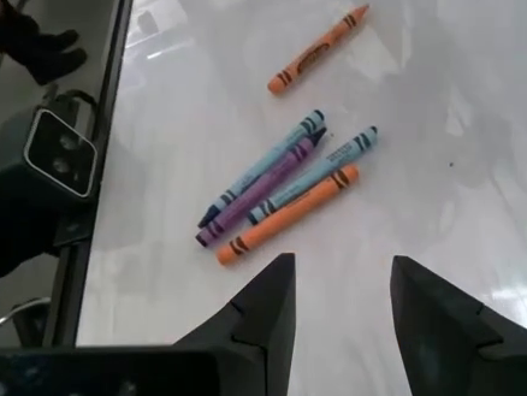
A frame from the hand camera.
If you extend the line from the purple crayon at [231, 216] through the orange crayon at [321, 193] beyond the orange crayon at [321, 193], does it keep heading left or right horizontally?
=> right
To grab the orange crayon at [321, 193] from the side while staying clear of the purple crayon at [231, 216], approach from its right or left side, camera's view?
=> right
